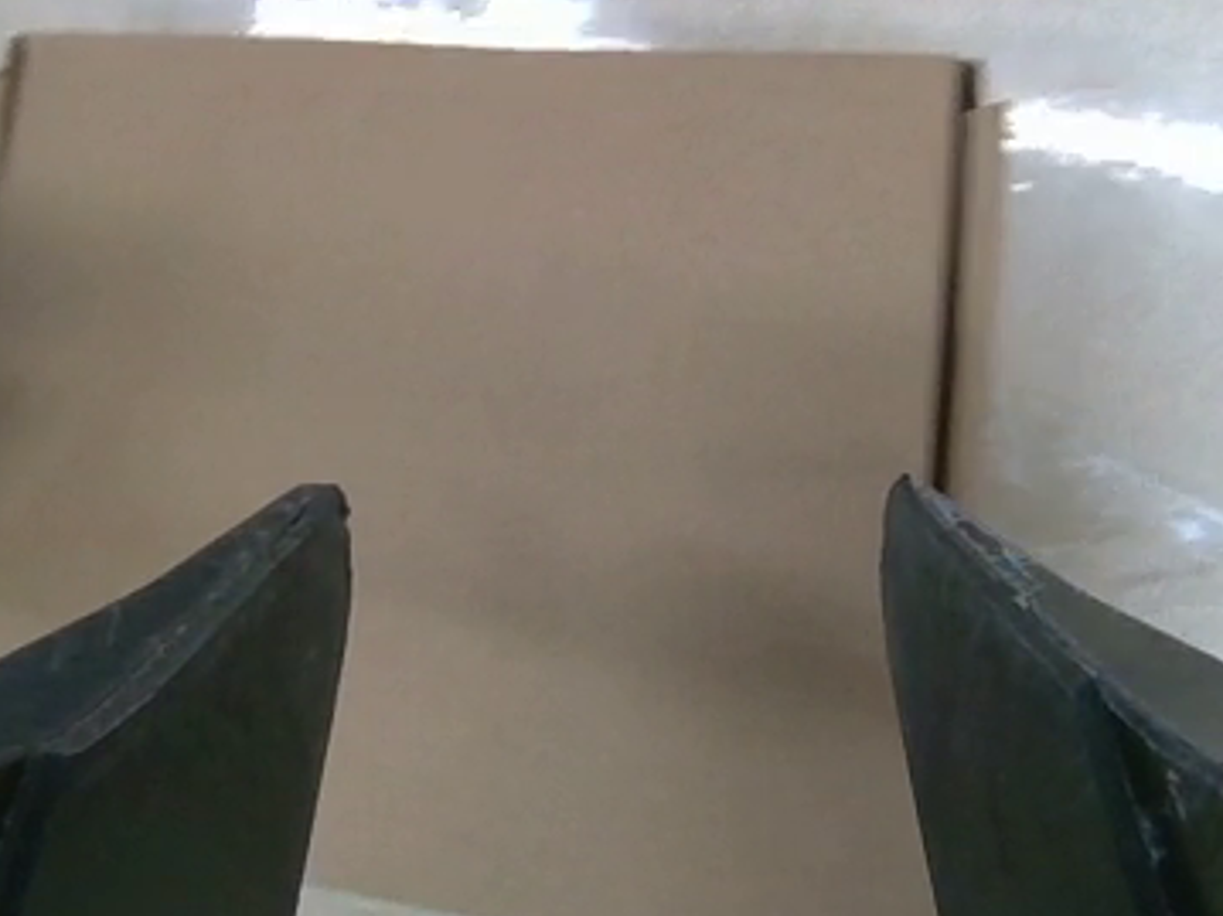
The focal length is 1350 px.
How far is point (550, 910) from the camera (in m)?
0.21
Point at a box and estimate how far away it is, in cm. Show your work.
Pixel: (475, 332)
Opposite edges: (420, 904), (488, 52)
Size in pixels = √((488 - 420)² + (904 - 52)²) = 855 px
Actual size ≈ 13.8 cm
Distance = focal length · actual size / size in pixels = 1350 · 13.8 / 855 = 21.8 cm
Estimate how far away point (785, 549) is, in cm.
20.4
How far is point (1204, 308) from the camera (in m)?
0.24
